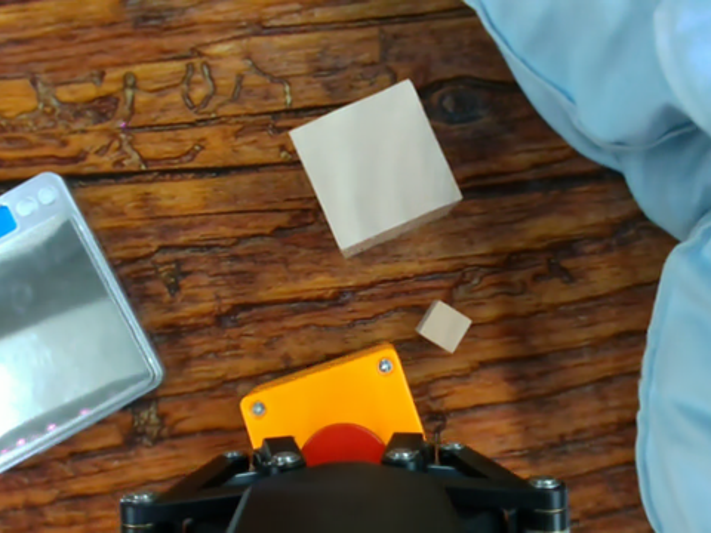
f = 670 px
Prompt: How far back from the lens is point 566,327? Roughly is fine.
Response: 0.35 m

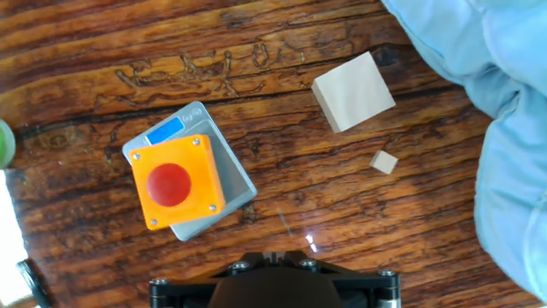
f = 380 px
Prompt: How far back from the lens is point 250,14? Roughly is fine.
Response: 0.44 m

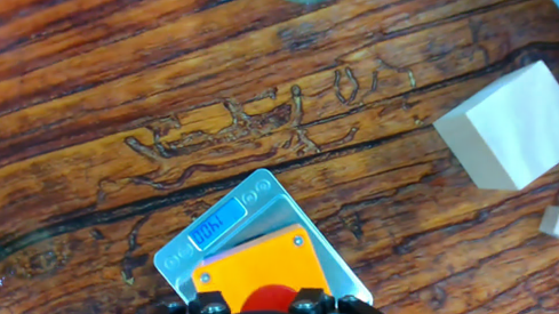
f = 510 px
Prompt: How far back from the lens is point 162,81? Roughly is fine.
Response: 0.38 m

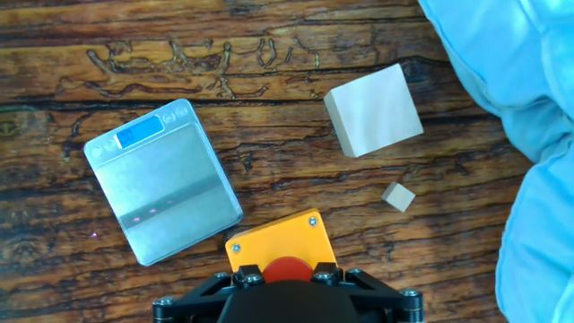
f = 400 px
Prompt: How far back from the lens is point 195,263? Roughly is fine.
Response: 0.39 m

